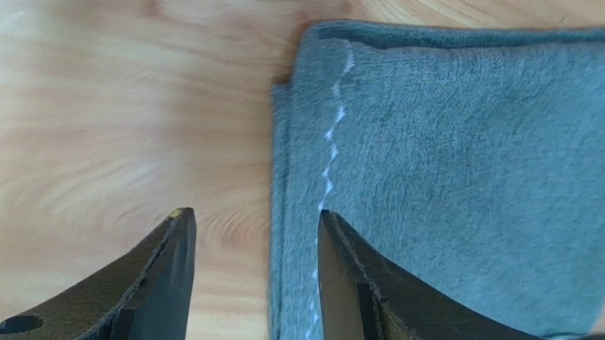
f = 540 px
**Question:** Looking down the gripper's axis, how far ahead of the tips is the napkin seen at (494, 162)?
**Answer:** 106mm

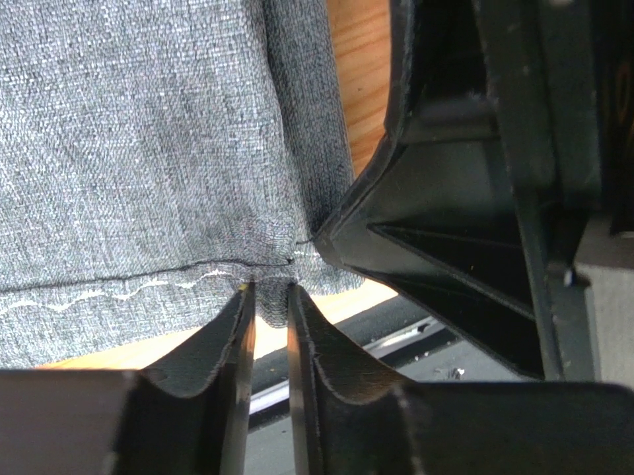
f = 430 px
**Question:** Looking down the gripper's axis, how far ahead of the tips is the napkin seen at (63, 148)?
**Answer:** 22mm

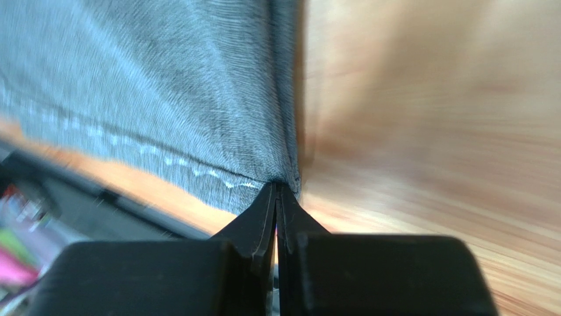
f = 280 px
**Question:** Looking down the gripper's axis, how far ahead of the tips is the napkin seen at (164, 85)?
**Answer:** 45mm

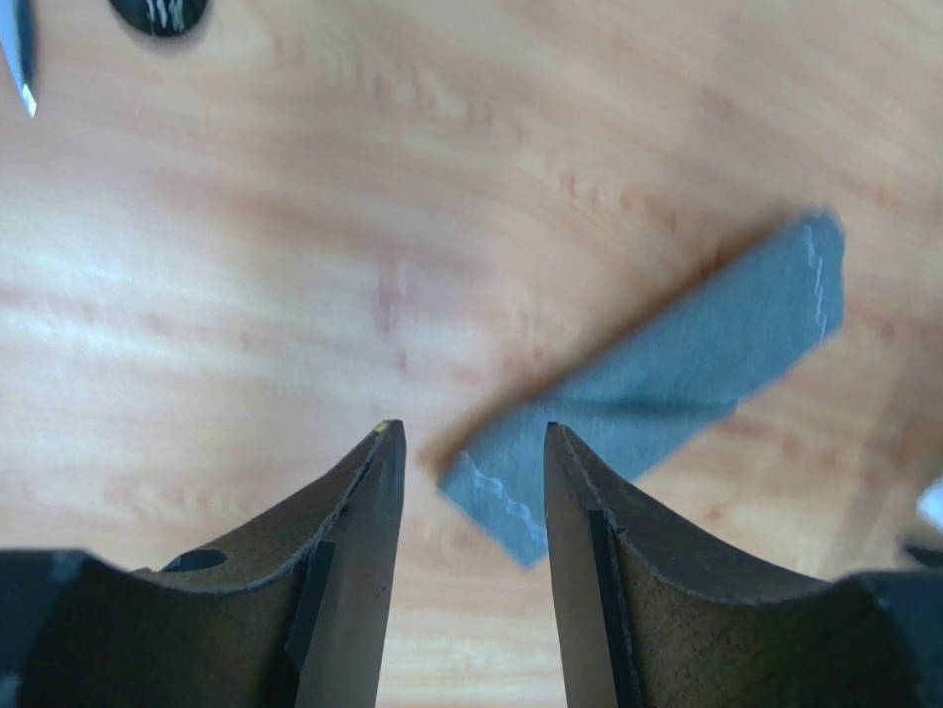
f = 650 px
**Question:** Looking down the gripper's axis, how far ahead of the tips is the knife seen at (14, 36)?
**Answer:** 151mm

